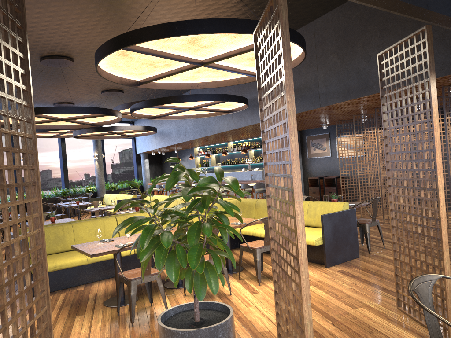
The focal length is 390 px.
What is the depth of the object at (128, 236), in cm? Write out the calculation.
Edges: (129, 232), (129, 243)
Actual span ≈ 14.5 cm
Span in the image = 243 - 232 = 11 px
Distance = focal length × actual span / span in the image = 390 × 14.5 / 11 = 514.1 cm
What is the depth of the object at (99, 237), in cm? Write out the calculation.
Edges: (97, 228), (101, 243)
Actual span ≈ 20.4 cm
Span in the image = √((101 - 97)² + (243 - 228)²) = 16 px
Distance = focal length × actual span / span in the image = 390 × 20.4 / 16 = 497.2 cm
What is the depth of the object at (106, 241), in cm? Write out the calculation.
Edges: (99, 241), (114, 240)
Actual span ≈ 20.4 cm
Span in the image = √((114 - 99)² + (241 - 240)²) = 15 px
Distance = focal length × actual span / span in the image = 390 × 20.4 / 15 = 530.4 cm
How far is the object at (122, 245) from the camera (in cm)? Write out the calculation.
Edges: (115, 247), (133, 242)
Actual span ≈ 22.4 cm
Span in the image = √((133 - 115)² + (247 - 242)²) = 19 px
Distance = focal length × actual span / span in the image = 390 × 22.4 / 19 = 459.8 cm
